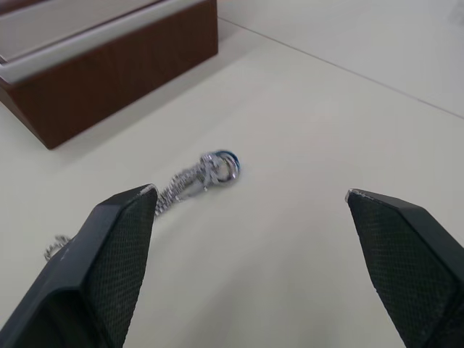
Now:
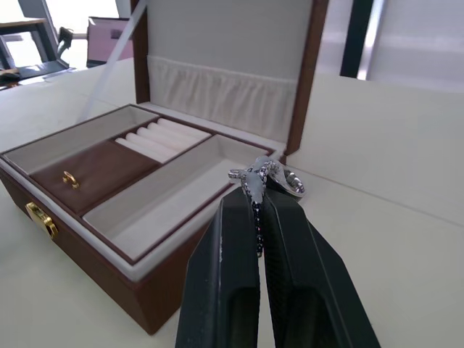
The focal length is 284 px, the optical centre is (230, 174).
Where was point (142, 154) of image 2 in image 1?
out of view
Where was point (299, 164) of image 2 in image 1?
[253, 26]
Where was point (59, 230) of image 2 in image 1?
out of view
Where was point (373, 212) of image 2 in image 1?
[312, 72]
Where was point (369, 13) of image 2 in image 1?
out of view
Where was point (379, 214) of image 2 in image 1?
[318, 74]
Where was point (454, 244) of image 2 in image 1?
[382, 104]
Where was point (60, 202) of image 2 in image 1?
out of view
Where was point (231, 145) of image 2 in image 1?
out of view
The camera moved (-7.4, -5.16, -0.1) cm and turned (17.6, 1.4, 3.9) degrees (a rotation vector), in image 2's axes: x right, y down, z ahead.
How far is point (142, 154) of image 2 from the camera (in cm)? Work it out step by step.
Same point in image 1: out of view, so can't triangulate
Estimated depth ≈ 26.3 cm
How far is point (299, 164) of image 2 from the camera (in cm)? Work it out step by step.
Same point in image 1: (253, 26)
Lens distortion: small
With the camera's turn undone = (253, 26) rotated by (-17.6, -1.4, -3.9) degrees = (238, 124)
Disparity in x = 238 − 299 = -61 px
Pixels from centre = 238 − 230 = 8 px
Depth = (focal length × move right − pixels from centre × move ahead) ÷ disparity = (284 × (-7.4) − 8 × (-0.1)) ÷ (-61) = (-2101.6 − (-0.8)) ÷ (-61) = -2100.8 ÷ (-61) = 34.4 cm
